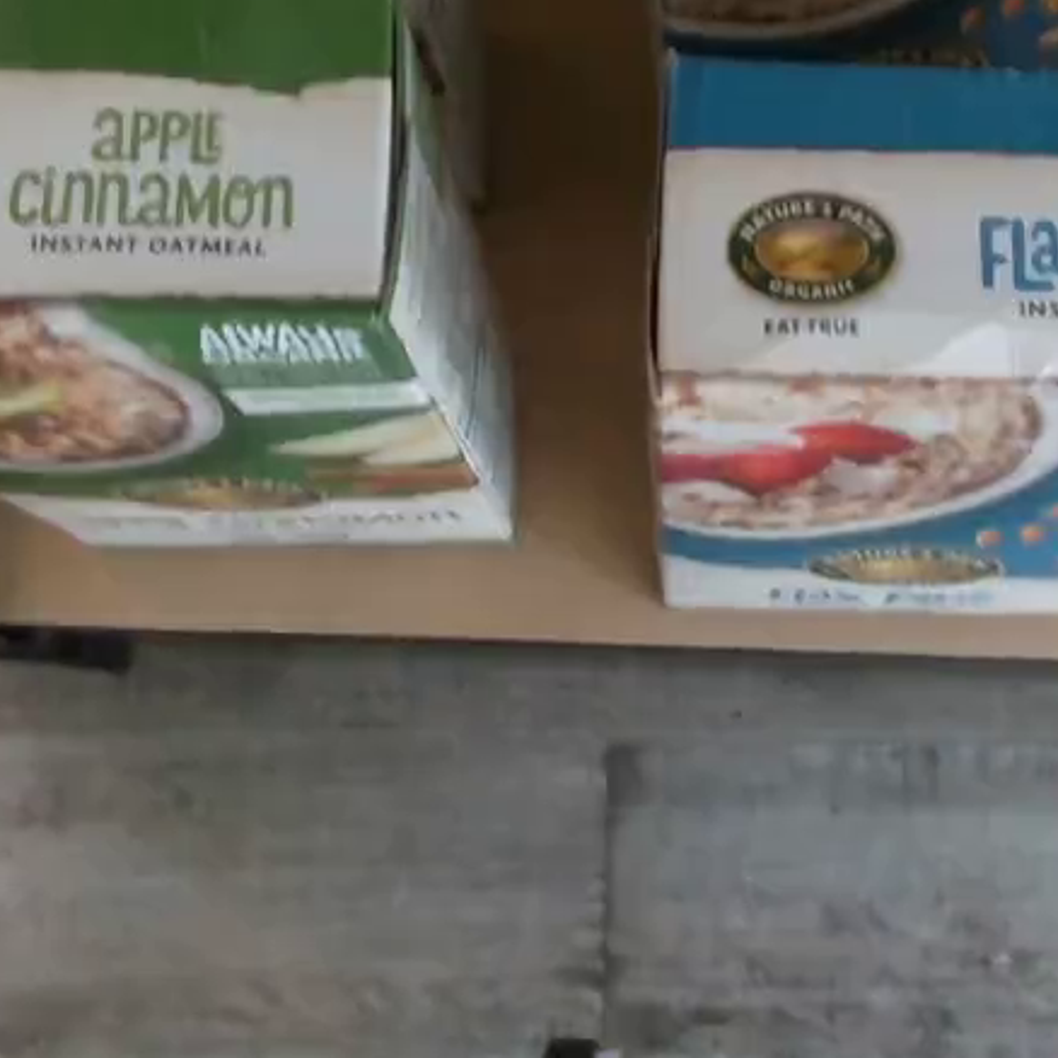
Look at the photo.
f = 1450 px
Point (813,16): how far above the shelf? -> 11.5 cm
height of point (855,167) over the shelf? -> 20.3 cm
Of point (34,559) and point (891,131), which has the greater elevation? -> point (891,131)
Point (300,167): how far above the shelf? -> 20.2 cm
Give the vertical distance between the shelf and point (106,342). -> 19.6 cm
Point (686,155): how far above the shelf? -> 20.0 cm
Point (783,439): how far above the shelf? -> 17.7 cm
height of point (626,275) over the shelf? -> 0.0 cm
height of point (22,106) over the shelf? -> 20.1 cm
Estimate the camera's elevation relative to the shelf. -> 44.7 cm
